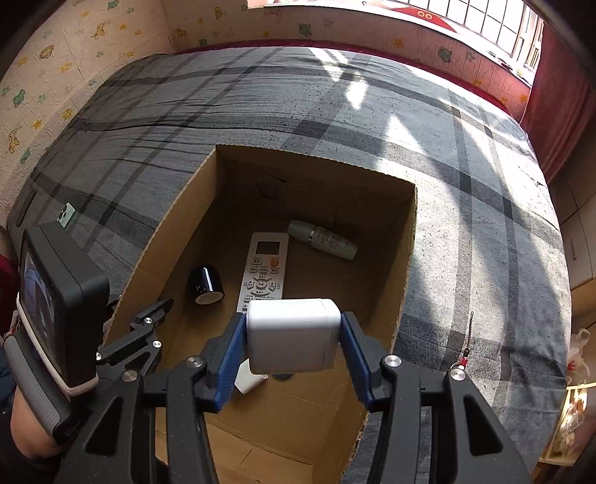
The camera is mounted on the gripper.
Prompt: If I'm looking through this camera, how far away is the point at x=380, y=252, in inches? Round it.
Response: About 11 inches.

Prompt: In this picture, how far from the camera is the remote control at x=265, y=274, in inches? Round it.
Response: About 10 inches.

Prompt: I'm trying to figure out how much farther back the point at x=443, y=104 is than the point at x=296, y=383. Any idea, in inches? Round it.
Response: About 8 inches.

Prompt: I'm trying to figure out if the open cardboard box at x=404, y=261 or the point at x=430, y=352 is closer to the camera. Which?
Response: The open cardboard box at x=404, y=261.

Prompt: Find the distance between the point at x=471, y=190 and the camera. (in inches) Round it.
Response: About 12 inches.

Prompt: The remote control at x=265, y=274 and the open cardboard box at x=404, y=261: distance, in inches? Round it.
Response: About 6 inches.

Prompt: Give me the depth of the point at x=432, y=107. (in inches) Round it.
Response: About 16 inches.

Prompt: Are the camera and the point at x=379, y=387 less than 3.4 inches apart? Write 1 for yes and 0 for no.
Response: 1

